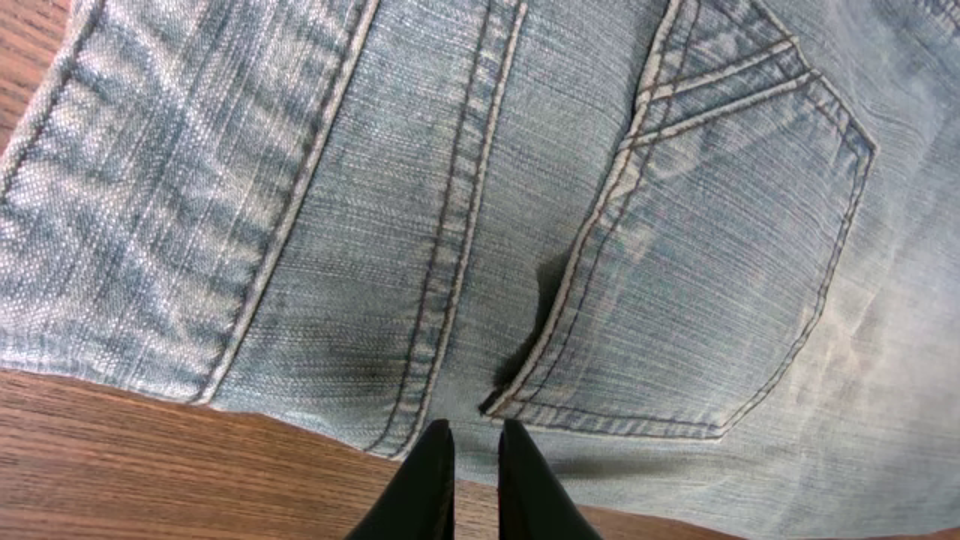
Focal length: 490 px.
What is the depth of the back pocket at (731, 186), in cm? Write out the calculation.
Physical size ≈ 13.2 cm
Edges: (619, 433), (796, 47)
Size in pixels = √((796 - 619)² + (433 - 47)²) = 425 px
Depth = focal length · physical size / size in pixels = 490 · 13.2 / 425 = 15.2 cm
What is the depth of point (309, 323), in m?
0.10
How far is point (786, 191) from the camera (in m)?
0.16
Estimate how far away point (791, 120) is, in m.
0.15
